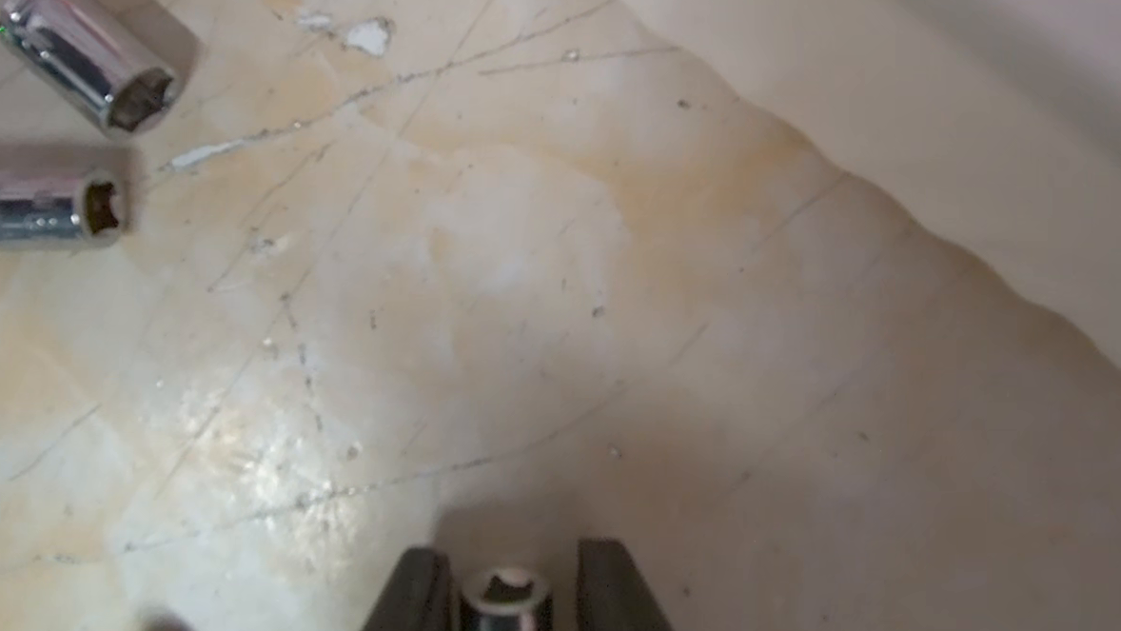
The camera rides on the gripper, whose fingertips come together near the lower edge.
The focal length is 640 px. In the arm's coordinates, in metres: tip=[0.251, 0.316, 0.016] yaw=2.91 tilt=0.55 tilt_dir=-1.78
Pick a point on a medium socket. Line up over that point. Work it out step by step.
Medium socket: pixel (58, 29)
Spot straight below the gripper: (509, 596)
Offset right in the picture ≈ -0.066 m
Offset up in the picture ≈ 0.077 m
Picture right, in the arm's axes = (cos(yaw), sin(yaw)) = (cos(2.91), sin(2.91)) = (-0.973, 0.230)
Picture up, in the arm's axes = (-sin(yaw), cos(yaw)) = (-0.230, -0.973)
Move = offset right × picture right + offset up × picture up = -0.066 × (-0.973, 0.230) + 0.077 × (-0.230, -0.973) = (0.047, -0.090) m
Goal = tip + move = (0.251, 0.316) + (0.047, -0.090) = (0.298, 0.226) m
Length of the move = √(0.047² + (-0.090)²) = 0.102 m
Lined up already (within 0.02 m)? 0.102 ≥ 0.02, so no
